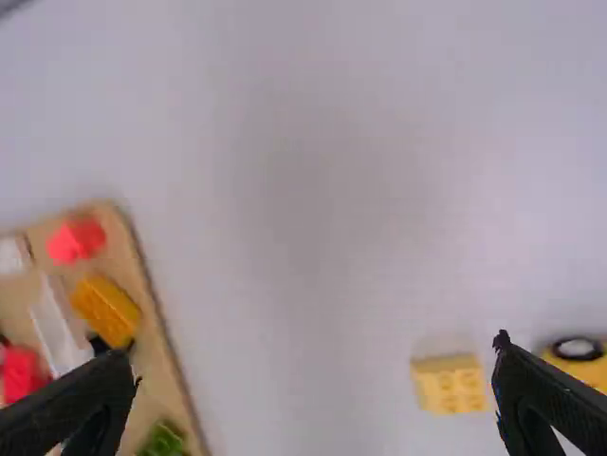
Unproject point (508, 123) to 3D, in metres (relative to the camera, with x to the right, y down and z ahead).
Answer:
(0.126, -0.069, 0.235)

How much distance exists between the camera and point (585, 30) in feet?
0.71

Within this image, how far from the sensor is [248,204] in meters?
0.29

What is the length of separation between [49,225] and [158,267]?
4.71 inches

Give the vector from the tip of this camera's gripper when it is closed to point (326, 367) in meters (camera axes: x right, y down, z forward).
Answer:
(0.012, 0.074, 0.201)

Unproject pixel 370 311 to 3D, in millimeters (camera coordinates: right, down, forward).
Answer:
(44, 60, 279)

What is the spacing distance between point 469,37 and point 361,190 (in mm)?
118

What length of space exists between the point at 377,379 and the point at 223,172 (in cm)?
20.1

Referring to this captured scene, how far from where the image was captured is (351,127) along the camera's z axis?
0.26 meters

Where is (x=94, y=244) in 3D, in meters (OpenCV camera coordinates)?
(-0.189, 0.011, 0.321)

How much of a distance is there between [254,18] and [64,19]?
0.566ft

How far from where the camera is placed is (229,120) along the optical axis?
0.28 metres

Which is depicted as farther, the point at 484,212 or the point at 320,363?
the point at 320,363

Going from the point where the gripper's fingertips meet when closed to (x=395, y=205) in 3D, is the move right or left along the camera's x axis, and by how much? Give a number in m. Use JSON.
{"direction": "right", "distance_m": 0.058}

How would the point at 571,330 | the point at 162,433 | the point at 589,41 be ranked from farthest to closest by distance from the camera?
the point at 162,433
the point at 571,330
the point at 589,41

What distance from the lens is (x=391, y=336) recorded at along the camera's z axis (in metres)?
0.28

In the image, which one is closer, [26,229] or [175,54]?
[175,54]

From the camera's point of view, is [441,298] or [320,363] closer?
[441,298]

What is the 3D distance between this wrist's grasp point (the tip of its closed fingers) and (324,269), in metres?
0.19

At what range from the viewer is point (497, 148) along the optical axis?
23.9 centimetres

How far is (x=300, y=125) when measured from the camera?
10.64 inches

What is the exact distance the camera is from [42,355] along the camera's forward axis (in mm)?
374

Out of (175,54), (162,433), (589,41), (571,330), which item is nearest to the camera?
(589,41)

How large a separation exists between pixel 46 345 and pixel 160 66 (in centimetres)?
26.2

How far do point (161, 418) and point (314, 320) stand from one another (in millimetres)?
186

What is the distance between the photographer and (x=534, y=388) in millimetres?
77

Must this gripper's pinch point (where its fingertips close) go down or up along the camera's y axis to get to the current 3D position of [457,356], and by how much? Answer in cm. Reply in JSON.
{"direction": "down", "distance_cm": 5.6}
